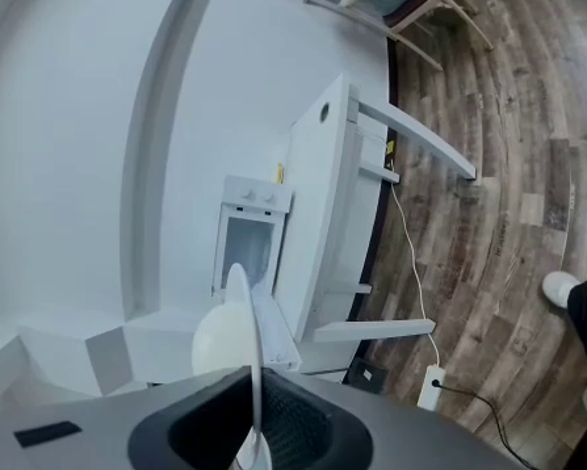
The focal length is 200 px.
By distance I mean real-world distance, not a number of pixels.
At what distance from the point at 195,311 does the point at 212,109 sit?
3.650ft

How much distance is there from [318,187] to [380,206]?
2.856 feet

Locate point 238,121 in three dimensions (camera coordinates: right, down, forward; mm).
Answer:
(-268, -598, 958)

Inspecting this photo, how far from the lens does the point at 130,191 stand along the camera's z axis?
2.554 ft

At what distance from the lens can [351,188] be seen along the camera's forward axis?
1.827ft

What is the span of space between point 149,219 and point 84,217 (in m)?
0.319

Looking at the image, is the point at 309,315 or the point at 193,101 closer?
the point at 309,315

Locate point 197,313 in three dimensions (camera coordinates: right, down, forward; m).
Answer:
(-0.548, 0.443, 0.994)

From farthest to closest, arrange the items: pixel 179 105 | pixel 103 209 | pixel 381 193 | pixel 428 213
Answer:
pixel 381 193, pixel 428 213, pixel 179 105, pixel 103 209

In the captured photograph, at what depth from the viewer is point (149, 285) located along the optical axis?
89.3 cm

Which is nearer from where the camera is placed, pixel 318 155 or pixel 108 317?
pixel 318 155

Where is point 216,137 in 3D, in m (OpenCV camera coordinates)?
(-0.378, -0.511, 0.933)

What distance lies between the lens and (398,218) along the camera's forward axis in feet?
3.930

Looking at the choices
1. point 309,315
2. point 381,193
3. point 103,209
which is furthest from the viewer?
point 381,193

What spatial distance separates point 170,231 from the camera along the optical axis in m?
0.909

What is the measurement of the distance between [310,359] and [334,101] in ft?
4.043

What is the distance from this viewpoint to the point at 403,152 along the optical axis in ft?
3.985

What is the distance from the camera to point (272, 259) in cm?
77.1

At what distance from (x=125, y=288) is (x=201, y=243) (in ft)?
1.526

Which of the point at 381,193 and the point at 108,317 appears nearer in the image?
the point at 108,317

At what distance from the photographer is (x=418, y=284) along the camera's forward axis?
0.975m

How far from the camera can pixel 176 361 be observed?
80.4 cm

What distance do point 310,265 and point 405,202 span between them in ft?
3.097
